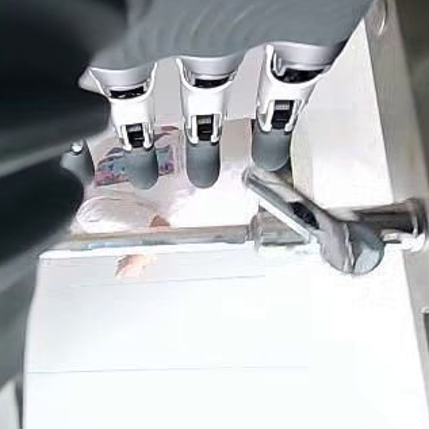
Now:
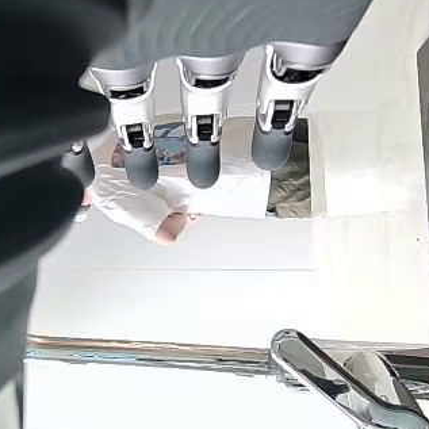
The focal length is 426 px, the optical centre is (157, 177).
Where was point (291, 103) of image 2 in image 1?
on the gripper
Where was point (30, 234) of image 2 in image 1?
on the gripper
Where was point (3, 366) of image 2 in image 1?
on the gripper
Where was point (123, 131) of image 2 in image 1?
on the gripper
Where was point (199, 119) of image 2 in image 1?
on the gripper
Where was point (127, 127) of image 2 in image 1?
on the gripper
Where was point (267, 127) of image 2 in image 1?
on the gripper
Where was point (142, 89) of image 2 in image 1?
on the gripper
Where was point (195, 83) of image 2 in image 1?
on the gripper
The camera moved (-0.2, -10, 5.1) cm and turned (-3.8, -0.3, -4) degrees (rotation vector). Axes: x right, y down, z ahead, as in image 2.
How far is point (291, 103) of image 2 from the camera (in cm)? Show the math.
Same point in image 1: it moves with the camera, so can't triangulate
Estimated depth ≈ 14.1 cm
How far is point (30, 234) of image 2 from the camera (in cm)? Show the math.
Same point in image 1: it moves with the camera, so can't triangulate
Estimated depth ≈ 6.7 cm
